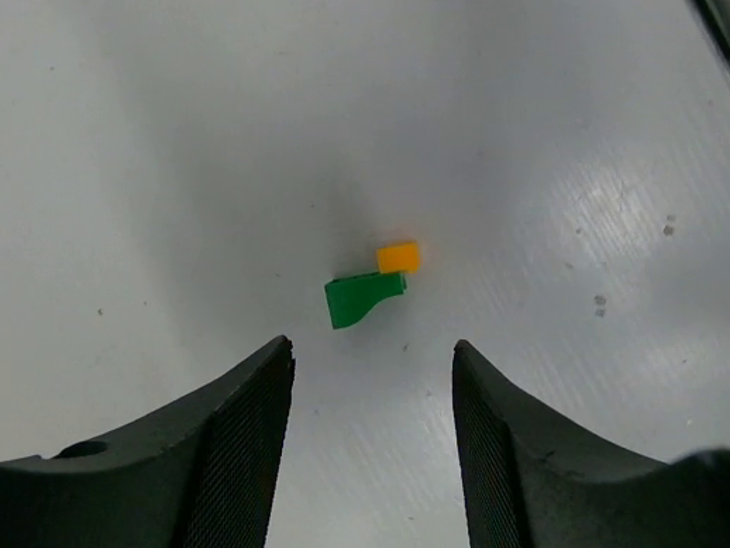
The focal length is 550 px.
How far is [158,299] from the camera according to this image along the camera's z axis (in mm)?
256

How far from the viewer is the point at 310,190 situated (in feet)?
0.786

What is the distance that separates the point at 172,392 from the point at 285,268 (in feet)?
0.267

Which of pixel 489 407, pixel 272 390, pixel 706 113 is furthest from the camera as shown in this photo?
pixel 706 113

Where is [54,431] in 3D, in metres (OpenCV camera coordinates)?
(-0.151, 0.077, 0.273)

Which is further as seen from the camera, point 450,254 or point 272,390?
point 450,254

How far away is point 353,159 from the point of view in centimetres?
23.5

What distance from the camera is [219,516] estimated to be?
0.091 metres

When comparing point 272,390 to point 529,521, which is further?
point 272,390

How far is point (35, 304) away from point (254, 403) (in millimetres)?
204

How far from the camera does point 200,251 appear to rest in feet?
0.821

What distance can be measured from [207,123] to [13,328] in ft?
0.454

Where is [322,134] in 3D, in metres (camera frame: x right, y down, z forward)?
(-0.018, -0.059, 0.236)

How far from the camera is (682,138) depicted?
21.4cm

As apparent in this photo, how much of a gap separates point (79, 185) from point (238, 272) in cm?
8.3

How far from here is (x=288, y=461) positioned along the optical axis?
0.841 feet

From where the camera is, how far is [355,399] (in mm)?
248

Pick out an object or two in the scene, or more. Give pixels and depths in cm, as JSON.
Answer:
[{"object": "orange-yellow lego", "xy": [398, 254], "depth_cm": 22.3}, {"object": "green lego", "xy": [360, 297], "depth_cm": 22.7}]
